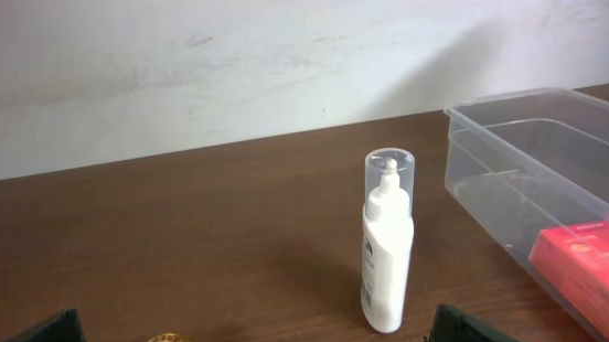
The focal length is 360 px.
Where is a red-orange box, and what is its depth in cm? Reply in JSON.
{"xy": [572, 253], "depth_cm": 25.4}
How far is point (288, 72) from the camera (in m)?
0.575
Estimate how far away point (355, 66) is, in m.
0.577
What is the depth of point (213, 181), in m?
0.521
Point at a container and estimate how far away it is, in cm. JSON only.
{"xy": [530, 191], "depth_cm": 28.4}
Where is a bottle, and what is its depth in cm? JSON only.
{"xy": [387, 224], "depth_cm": 22.5}
